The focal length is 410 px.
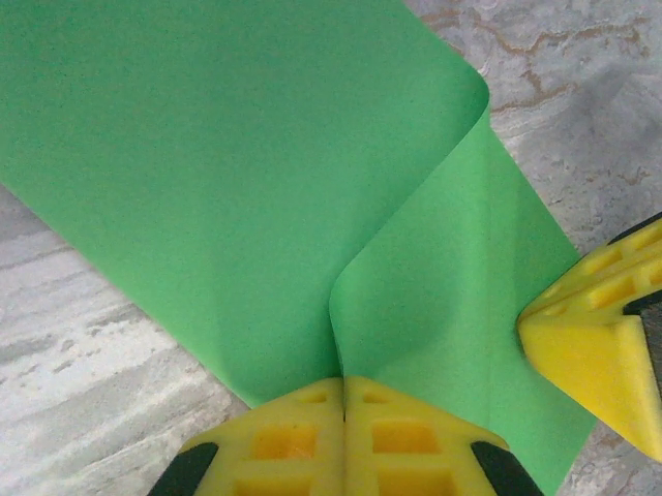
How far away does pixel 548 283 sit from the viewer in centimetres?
12.1

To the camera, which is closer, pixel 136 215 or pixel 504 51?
pixel 136 215

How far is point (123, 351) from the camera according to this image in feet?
0.27

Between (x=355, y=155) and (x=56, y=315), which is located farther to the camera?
(x=355, y=155)

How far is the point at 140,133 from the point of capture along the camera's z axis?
3.23 inches

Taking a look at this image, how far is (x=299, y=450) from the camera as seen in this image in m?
0.07

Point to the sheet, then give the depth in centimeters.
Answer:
(228,166), 8.8 centimeters

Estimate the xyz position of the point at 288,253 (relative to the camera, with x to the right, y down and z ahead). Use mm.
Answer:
(-11, 1, 93)

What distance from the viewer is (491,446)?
0.201 ft

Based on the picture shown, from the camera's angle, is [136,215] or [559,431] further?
[559,431]

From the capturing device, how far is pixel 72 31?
78 mm

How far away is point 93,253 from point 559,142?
0.13 metres

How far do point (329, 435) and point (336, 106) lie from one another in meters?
0.07

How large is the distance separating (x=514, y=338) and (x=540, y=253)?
2.6cm

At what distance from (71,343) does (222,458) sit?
42 millimetres

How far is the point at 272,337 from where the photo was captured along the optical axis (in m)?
0.09

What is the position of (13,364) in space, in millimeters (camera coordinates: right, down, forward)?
(-61, 22, 76)

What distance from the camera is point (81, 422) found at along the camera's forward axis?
0.08m
